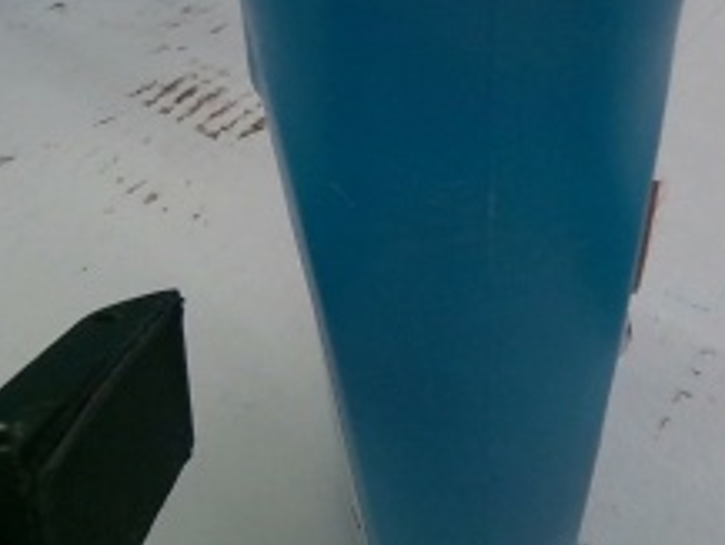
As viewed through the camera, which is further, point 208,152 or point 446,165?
point 208,152

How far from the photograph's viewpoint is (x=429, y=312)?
0.078m

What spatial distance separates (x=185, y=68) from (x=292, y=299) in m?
0.163

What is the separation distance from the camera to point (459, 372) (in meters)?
0.084

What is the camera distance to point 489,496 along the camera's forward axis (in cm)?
10.3

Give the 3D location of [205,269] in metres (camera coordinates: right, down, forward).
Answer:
(-0.052, -0.001, 0.248)

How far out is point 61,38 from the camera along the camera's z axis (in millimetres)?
380

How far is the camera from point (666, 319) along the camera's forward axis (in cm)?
21.4

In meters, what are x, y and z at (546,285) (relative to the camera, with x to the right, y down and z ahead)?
(0.020, 0.001, 0.076)

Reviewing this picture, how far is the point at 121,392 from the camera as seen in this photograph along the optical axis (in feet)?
0.264

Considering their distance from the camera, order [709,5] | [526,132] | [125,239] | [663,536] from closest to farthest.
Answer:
[526,132] → [663,536] → [125,239] → [709,5]

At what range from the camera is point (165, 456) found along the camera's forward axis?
91 millimetres

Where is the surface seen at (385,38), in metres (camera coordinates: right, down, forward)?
(0.002, -0.018, 0.057)

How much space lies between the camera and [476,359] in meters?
0.083

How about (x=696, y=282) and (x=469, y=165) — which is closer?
(x=469, y=165)

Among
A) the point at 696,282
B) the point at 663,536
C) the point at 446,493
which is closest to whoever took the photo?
the point at 446,493

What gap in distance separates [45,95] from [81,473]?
309mm

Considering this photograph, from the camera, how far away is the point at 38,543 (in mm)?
67

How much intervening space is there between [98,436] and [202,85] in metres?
0.282

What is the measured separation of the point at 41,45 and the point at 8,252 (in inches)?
6.25

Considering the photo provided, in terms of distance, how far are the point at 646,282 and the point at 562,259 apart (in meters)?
0.167

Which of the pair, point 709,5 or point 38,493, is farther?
point 709,5

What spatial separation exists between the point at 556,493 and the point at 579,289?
4.3 centimetres
